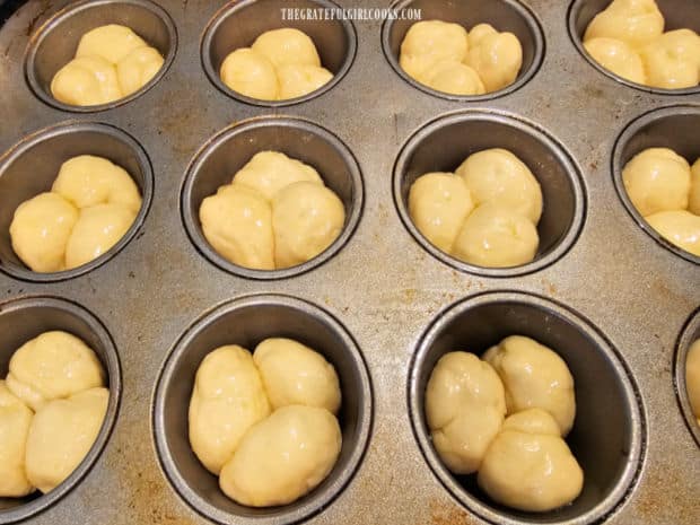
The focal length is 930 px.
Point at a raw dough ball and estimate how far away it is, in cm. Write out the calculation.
Location: (225, 404)
Edge pixels: (209, 470), (237, 346)
Span in the image = √((237 - 209)² + (470 - 346)²) = 127 px
Real span ≈ 4.0 cm
Distance from the camera = focal length · real span / span in the image = 930 · 4.0 / 127 = 29.3 cm
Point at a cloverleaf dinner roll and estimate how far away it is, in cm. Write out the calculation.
Location: (272, 213)
Edge pixels: (201, 224), (342, 204)
Span in the image = √((342 - 201)² + (224 - 204)²) = 142 px
Real span ≈ 5.0 cm
Distance from the camera = focal length · real span / span in the image = 930 · 5.0 / 142 = 32.7 cm
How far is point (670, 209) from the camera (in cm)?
34.0
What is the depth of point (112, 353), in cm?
29.8
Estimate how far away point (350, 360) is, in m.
0.30
